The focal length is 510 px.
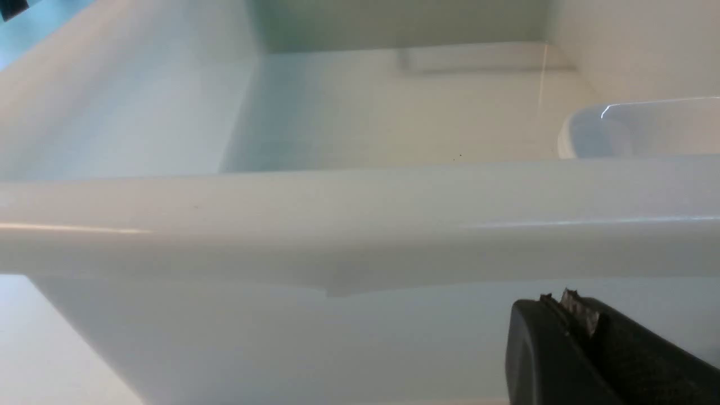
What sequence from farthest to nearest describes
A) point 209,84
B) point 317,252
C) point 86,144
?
point 209,84 → point 86,144 → point 317,252

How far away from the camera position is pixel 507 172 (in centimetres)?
13.9

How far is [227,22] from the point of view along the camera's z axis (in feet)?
1.591

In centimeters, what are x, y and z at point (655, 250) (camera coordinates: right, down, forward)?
(7.3, 1.0, 12.7)

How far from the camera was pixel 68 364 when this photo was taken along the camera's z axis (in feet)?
0.853

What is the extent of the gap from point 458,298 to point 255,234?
79 millimetres

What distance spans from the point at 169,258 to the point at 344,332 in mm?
82

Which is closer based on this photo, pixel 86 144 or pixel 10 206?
pixel 10 206

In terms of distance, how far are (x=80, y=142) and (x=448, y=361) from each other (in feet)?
0.602

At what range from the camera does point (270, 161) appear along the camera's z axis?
422 millimetres

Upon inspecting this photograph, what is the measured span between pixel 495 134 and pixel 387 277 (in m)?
0.341

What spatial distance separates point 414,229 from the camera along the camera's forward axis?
0.415ft

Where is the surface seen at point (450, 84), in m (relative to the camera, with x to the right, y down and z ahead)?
(0.092, -0.129, 0.527)

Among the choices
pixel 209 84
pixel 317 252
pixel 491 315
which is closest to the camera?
pixel 317 252

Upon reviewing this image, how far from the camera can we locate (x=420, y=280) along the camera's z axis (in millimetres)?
132

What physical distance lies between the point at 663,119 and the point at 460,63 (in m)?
0.313

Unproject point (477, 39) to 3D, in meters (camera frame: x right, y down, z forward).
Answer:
(0.135, -0.200, 0.601)

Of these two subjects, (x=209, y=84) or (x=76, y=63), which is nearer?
(x=76, y=63)

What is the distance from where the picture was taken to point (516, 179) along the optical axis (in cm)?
13.7

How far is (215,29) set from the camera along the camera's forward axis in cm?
44.5

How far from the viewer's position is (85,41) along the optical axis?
0.799 ft

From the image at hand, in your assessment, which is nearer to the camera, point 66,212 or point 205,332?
point 66,212

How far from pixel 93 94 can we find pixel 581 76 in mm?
455
